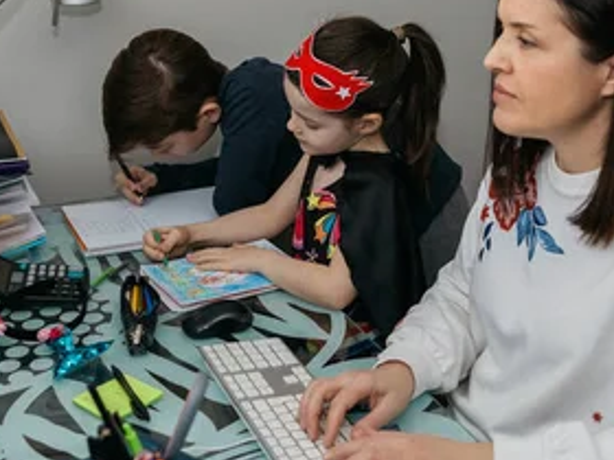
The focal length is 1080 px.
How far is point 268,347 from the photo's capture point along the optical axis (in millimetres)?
1278

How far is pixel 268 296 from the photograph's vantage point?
4.80ft

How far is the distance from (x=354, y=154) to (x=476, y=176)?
40.7 inches

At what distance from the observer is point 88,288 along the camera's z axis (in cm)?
146

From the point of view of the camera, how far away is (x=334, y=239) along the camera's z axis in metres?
1.55

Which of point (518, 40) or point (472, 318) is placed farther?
point (472, 318)

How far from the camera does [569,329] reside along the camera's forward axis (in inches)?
47.2

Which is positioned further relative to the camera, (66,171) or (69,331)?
(66,171)

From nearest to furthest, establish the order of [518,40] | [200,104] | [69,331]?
[518,40]
[69,331]
[200,104]

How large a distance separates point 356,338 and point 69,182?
3.24ft

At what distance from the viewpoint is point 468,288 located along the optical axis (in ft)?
4.56

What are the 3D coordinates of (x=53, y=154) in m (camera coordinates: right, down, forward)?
(-0.50, -0.15, 2.13)

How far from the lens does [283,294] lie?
4.83 feet

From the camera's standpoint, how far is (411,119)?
1.60 metres

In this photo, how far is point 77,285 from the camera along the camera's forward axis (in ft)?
4.70

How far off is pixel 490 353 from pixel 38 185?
3.72 feet

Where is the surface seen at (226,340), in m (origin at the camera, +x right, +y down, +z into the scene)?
(-0.10, 0.14, 1.32)

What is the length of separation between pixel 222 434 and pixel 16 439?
21 cm

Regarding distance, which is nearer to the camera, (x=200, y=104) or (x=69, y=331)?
(x=69, y=331)

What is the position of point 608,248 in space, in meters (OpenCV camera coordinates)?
(0.32, 0.02, 1.16)

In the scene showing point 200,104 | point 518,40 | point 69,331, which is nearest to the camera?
point 518,40

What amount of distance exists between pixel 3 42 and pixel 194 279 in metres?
0.78

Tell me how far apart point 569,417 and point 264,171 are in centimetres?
77
